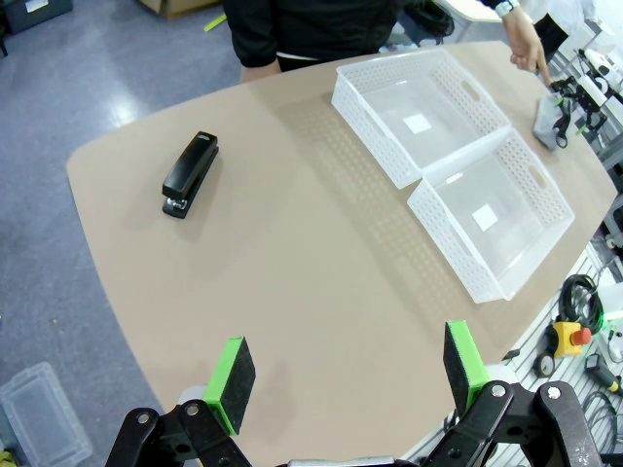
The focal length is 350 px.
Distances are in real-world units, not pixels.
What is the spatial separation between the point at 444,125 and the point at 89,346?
4.451ft

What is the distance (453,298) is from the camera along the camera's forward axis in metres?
0.491

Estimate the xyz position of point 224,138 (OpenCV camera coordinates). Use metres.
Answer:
(-0.130, -0.149, 0.499)

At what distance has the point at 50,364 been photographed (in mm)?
1028

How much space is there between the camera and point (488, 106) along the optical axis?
59.7 centimetres

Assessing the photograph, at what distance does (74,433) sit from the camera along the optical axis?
95.0cm

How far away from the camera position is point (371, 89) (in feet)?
1.970

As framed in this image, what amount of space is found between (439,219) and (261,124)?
0.303 meters

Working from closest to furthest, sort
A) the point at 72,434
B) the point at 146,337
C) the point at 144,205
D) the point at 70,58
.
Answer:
the point at 146,337 < the point at 144,205 < the point at 72,434 < the point at 70,58

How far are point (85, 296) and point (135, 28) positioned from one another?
1.674 m

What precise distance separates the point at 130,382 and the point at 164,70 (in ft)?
5.131

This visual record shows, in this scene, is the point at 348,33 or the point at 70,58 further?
the point at 70,58

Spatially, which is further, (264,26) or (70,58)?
(70,58)

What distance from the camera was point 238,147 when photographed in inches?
19.61

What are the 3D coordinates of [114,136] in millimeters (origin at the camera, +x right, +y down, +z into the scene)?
(-296, -153, 456)

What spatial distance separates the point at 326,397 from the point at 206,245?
0.240m

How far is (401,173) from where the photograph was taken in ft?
1.676

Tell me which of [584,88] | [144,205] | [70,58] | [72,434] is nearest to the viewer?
[144,205]

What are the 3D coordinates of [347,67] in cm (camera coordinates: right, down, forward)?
(5.5, -27.1, 51.2)

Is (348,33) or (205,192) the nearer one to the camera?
(205,192)

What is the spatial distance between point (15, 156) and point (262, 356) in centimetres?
177.9

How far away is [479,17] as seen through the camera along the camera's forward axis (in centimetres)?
91.8

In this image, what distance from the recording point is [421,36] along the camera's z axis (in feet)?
5.471
